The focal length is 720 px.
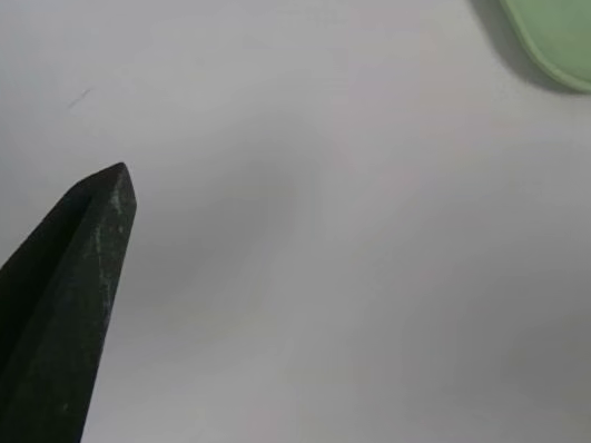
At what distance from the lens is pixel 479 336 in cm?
26.2

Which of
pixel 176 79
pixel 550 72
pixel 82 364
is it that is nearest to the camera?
pixel 82 364

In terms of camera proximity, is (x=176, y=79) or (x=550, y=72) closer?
(x=550, y=72)

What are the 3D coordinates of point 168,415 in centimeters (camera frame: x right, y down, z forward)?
(-4.8, 7.4, 27.7)

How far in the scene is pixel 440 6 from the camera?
0.824 ft

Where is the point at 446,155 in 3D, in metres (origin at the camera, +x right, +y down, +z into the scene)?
(0.055, -0.024, 0.256)

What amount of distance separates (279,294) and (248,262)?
0.02 meters

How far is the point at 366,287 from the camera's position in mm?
264

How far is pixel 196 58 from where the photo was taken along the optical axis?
262 mm

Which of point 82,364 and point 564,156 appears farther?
point 564,156

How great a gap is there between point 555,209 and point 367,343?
0.09 m

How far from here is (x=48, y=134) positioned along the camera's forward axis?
0.27m

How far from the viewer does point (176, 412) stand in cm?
27.6

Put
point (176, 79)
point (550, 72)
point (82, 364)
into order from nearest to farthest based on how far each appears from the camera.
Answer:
1. point (82, 364)
2. point (550, 72)
3. point (176, 79)

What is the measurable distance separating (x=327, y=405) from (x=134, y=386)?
0.07m

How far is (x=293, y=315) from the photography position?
268mm

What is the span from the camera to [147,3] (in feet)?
0.86

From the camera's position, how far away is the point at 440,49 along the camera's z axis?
253 mm

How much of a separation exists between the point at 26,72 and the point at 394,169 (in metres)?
0.14

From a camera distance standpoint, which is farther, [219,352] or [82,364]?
[219,352]

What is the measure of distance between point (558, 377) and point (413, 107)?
11.4cm

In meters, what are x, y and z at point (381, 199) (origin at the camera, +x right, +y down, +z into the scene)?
(0.032, -0.008, 0.260)
